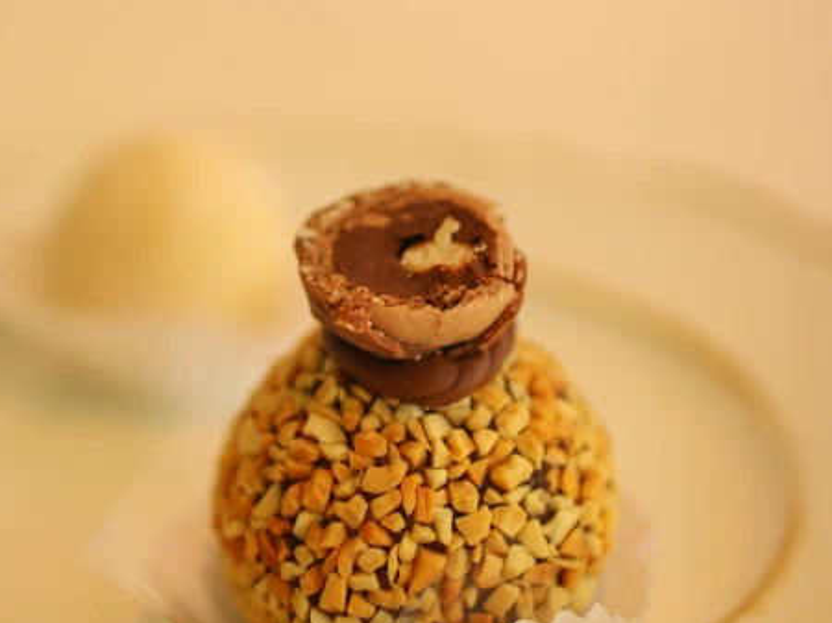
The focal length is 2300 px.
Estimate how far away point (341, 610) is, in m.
0.227
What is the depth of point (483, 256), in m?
0.232
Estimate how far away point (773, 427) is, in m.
0.285
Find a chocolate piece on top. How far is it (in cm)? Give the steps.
Position in the image: (413, 287)
Endpoints: (318, 211), (503, 357)
Apparent size = sqrt((503 - 318)^2 + (357 - 211)^2) = 236 px
Real size ≈ 2.4 cm
Depth = focal length * real size / apparent size = 2300 * 2.4 / 236 = 23.4 cm
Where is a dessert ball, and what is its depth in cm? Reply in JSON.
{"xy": [403, 461], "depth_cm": 22.9}
